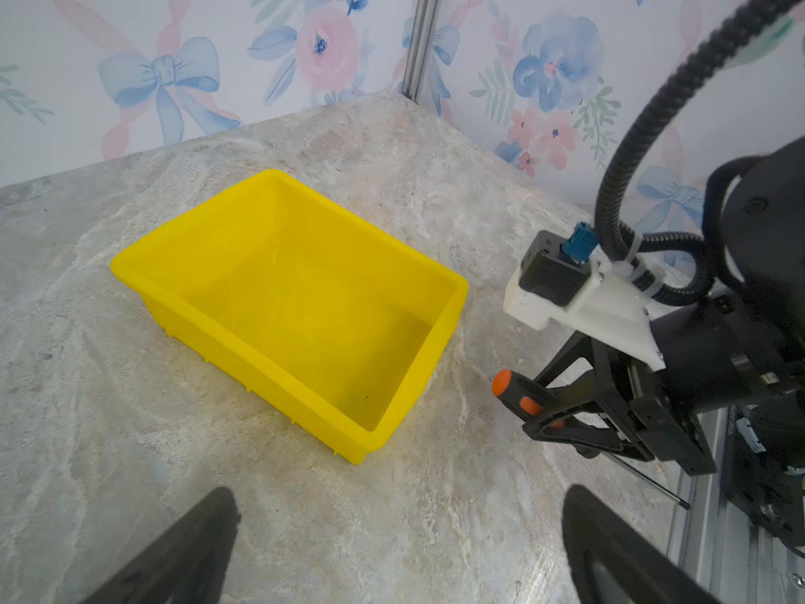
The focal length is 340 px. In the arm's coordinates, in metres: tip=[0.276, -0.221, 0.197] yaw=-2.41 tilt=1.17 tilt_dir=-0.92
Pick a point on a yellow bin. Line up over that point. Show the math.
Yellow bin: at (301, 313)
Spot straight below the gripper: (347, 568)
Error right in the image ≈ -0.066 m
Error up in the image ≈ 0.198 m
Image right, in the arm's axes = (cos(yaw), sin(yaw)) = (cos(-2.41), sin(-2.41)) = (-0.744, -0.668)
Image up, in the arm's axes = (-sin(yaw), cos(yaw)) = (0.668, -0.744)
Move = error right × image right + error up × image up = -0.066 × (-0.744, -0.668) + 0.198 × (0.668, -0.744) = (0.181, -0.103) m
New position = tip + move = (0.276, -0.221) + (0.181, -0.103) = (0.457, -0.324) m
Length of the move = √(0.181² + (-0.103)²) = 0.208 m
Already lined up (within 0.02 m)? 0.208 ≥ 0.02, so no
